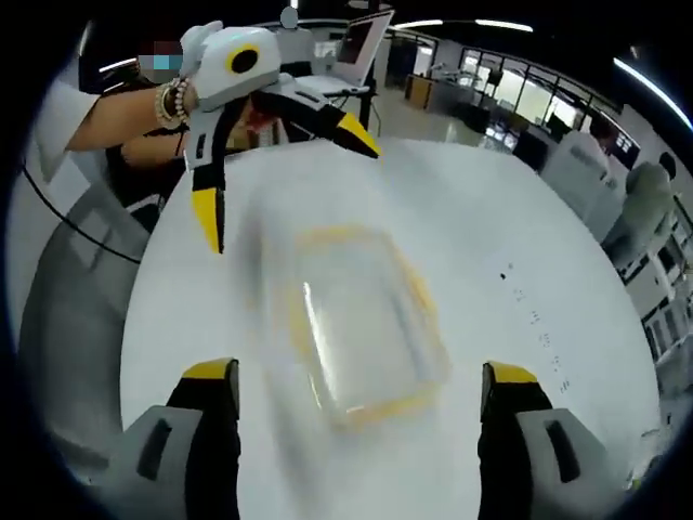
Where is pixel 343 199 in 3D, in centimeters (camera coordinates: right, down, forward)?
(-2.0, -11.0, 38.3)

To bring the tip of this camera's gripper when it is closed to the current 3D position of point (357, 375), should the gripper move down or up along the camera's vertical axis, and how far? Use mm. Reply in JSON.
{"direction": "down", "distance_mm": 56}

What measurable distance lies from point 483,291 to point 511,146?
4.63 m

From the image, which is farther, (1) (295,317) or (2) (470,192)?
(2) (470,192)

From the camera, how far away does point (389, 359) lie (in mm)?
224

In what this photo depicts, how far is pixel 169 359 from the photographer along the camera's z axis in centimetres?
18.8

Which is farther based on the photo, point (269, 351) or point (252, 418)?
point (269, 351)

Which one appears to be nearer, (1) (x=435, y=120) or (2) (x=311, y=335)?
(2) (x=311, y=335)

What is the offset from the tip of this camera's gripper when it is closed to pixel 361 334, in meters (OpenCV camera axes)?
(-0.005, 0.020, 0.112)

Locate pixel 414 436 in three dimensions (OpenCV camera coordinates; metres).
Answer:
(0.058, 0.168, 0.173)

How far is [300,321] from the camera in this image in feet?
0.80

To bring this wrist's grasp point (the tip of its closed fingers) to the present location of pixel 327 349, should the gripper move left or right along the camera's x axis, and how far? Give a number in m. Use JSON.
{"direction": "left", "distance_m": 0.040}

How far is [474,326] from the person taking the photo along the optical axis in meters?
0.25

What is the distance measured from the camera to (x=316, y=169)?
445 millimetres

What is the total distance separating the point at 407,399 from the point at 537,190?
769 mm

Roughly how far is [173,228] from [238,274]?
20.0 centimetres

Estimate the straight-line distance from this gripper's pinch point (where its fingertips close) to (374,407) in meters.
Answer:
0.11

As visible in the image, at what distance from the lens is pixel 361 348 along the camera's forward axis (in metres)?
0.23

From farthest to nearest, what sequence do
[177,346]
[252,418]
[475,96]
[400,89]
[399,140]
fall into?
[400,89] > [475,96] > [399,140] > [177,346] > [252,418]

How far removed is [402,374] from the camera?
0.704ft

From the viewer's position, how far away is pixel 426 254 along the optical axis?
0.32 metres

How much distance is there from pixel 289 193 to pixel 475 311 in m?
0.35

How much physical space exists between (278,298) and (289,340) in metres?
0.06

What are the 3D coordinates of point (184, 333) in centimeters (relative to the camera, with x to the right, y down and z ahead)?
(-20.7, 8.4, 21.3)

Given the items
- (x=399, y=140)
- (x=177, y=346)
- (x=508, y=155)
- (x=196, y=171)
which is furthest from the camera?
(x=508, y=155)

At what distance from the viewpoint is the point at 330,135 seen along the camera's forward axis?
0.18 meters

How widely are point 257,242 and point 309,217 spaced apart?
3.55 inches
